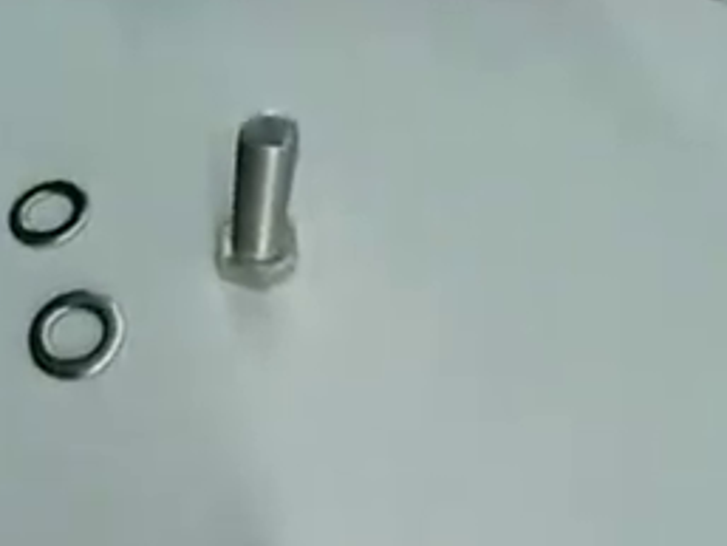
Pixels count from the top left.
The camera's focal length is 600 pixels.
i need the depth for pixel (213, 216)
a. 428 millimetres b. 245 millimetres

b.

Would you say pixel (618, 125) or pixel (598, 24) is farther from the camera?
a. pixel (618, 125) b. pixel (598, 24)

b.

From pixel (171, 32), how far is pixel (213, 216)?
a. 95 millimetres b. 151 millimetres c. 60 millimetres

b.

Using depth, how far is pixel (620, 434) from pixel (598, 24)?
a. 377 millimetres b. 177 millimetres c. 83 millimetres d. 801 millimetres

a.

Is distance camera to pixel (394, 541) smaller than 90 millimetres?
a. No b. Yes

a.

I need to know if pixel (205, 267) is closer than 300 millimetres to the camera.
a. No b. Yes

b.

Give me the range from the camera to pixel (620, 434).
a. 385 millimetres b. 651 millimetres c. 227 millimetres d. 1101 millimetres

c.

